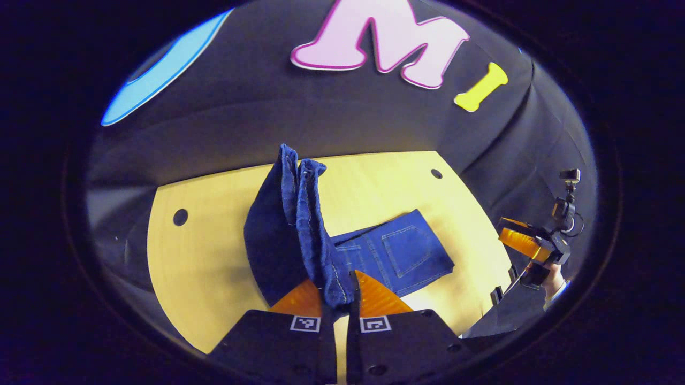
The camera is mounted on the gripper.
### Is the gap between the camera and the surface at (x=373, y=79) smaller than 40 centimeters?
Yes

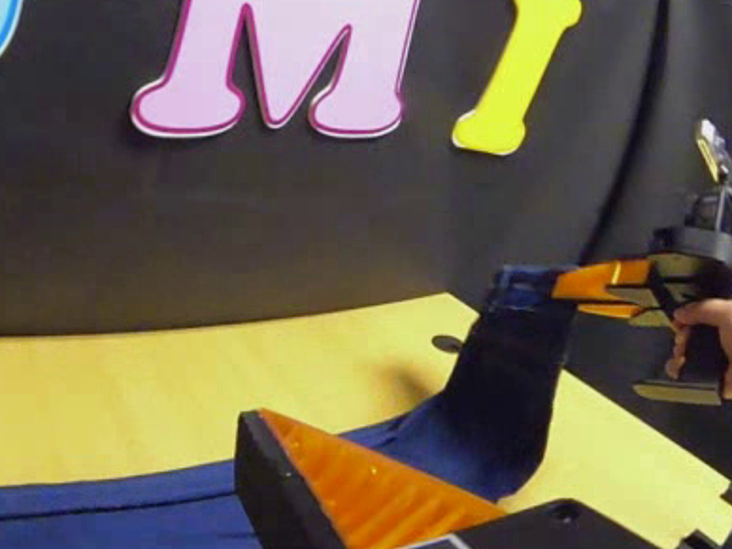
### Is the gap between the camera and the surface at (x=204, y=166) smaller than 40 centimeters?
No

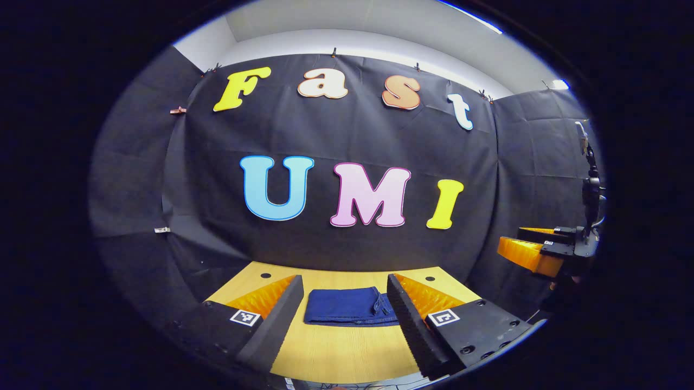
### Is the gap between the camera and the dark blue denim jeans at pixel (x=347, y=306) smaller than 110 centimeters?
Yes

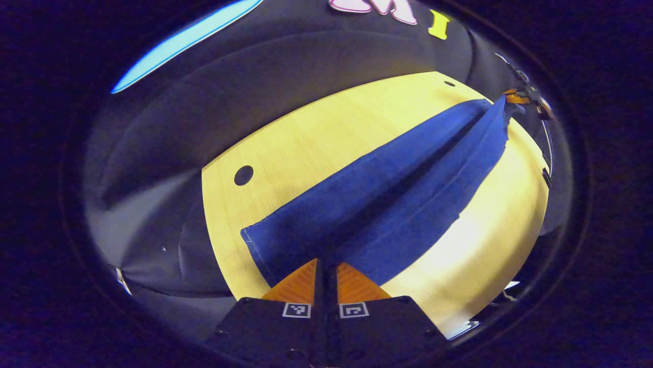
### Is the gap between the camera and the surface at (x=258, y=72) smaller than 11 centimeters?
No

